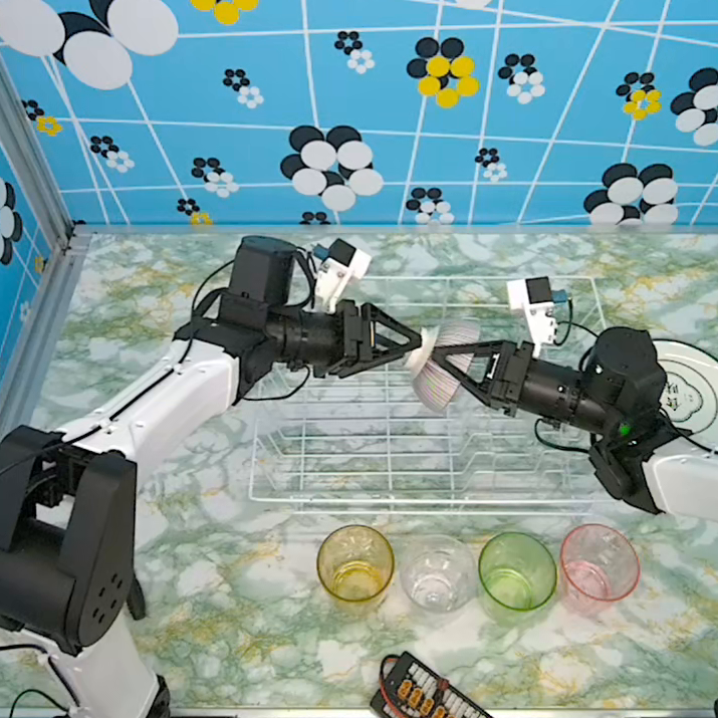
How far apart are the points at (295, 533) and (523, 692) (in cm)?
31.0
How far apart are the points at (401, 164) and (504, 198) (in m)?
0.185
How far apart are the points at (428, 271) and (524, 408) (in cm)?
44.9
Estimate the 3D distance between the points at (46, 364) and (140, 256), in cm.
22.5
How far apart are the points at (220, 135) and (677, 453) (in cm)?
78.6
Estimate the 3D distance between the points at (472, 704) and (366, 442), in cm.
33.3
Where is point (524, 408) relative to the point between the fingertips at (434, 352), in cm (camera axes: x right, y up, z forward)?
8.9, -5.4, -4.1
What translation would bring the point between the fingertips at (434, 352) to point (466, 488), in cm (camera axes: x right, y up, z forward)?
4.9, -17.5, 10.7
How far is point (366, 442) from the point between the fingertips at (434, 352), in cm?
23.7
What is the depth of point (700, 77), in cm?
105.1
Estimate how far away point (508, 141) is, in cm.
113.5
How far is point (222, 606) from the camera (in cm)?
85.0
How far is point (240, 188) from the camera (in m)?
1.219
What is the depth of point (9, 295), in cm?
112.9
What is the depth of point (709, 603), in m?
0.847
